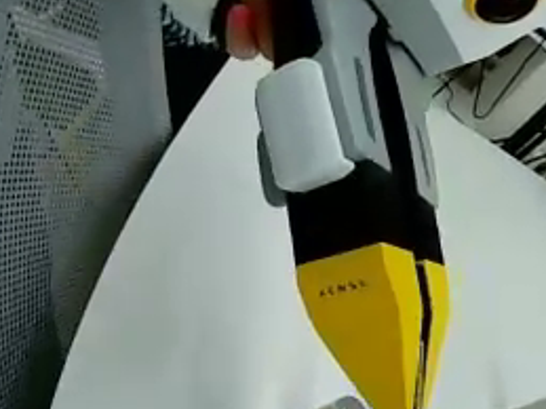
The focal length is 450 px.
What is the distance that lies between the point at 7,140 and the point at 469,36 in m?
0.213

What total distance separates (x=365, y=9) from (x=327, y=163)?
6.1cm

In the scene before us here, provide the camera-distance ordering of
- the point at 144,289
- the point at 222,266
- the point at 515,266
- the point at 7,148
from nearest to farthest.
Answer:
the point at 7,148, the point at 144,289, the point at 222,266, the point at 515,266

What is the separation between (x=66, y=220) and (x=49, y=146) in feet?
0.159

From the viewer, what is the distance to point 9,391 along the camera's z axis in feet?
0.663

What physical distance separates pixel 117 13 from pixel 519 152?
788mm

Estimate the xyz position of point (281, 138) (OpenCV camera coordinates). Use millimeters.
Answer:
(2, -16, 110)

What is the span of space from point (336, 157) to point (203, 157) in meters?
0.238

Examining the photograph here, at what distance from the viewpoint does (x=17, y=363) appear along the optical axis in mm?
213

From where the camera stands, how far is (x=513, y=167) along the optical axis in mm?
520

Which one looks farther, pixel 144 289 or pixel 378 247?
pixel 144 289

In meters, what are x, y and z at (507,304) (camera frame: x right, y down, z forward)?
(0.211, 0.090, 0.360)

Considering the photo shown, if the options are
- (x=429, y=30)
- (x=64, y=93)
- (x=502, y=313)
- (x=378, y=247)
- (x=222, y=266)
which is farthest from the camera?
(x=502, y=313)

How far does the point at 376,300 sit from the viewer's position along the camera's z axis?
0.100 metres

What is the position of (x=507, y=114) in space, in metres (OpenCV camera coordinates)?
(1.104, -0.465, 1.930)

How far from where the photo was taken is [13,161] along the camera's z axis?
0.672 ft

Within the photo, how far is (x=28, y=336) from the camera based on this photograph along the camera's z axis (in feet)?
0.738

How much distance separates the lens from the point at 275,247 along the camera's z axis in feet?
1.002

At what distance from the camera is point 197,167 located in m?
0.323

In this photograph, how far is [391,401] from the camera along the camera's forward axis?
99 mm

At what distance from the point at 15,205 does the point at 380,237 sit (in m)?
0.197

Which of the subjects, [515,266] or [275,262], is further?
[515,266]
